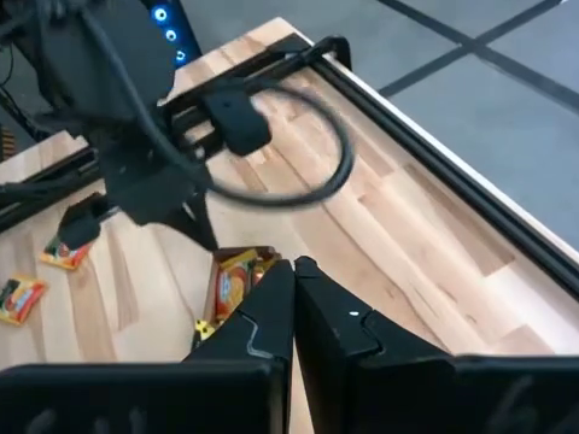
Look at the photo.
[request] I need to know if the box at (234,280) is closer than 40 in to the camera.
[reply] yes
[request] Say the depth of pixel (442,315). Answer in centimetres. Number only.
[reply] 41.1
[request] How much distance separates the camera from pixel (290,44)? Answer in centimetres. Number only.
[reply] 69.8
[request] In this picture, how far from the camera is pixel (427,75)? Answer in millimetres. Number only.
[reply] 1892
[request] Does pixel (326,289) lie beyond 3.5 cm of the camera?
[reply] yes
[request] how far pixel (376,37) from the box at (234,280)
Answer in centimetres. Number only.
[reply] 208.3
